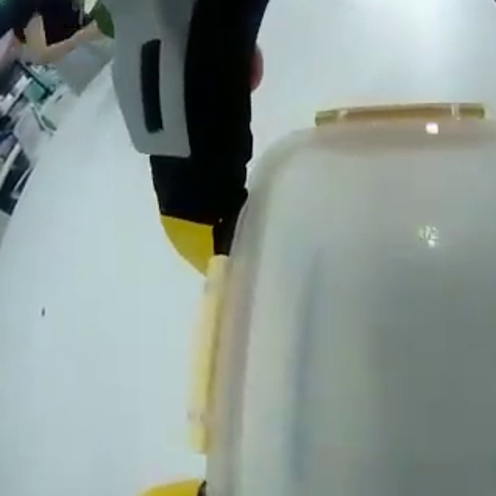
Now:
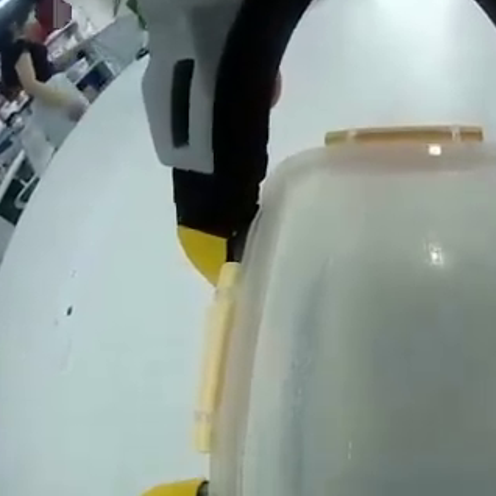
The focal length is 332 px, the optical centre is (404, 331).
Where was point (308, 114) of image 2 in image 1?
hidden
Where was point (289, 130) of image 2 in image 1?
hidden
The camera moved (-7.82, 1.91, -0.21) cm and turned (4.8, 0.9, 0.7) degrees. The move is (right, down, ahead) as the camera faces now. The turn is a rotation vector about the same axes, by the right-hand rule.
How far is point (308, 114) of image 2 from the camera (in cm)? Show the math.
Same point in image 1: hidden, so can't triangulate
Depth ≈ 22.3 cm
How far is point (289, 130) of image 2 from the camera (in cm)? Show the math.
Same point in image 1: hidden, so can't triangulate
Depth ≈ 21.8 cm
